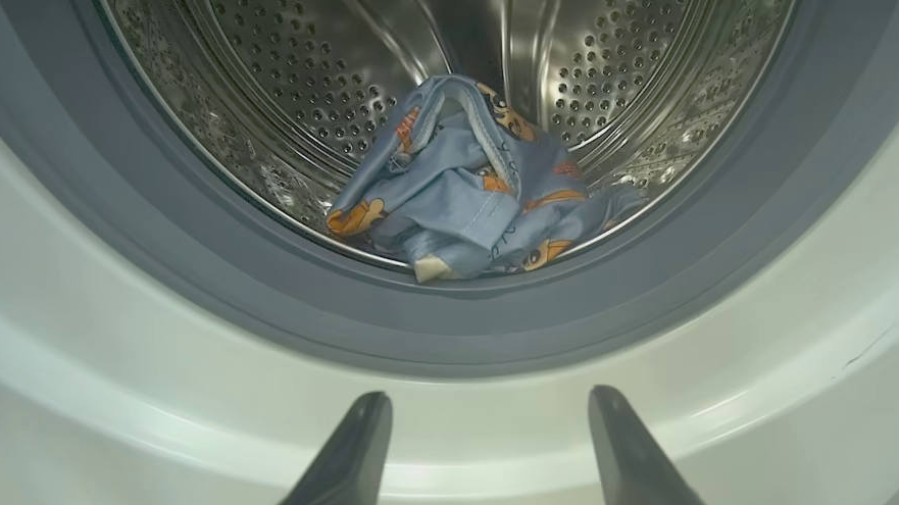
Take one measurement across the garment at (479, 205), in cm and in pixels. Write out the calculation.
True span ≈ 12.5 cm
Edges: (377, 138), (555, 256)
Span in pixels = √((555 − 377)² + (256 − 138)²) = 214 px
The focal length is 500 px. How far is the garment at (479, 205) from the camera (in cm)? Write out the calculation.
Depth = focal length × true span / span in pixels = 500 × 12.5 / 214 = 29.2 cm
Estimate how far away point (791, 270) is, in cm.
21.8
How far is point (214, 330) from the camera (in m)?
0.220
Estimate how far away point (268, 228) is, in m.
0.257
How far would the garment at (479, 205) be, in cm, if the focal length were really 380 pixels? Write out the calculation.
Depth = focal length × true span / span in pixels = 380 × 12.5 / 214 = 22.2 cm
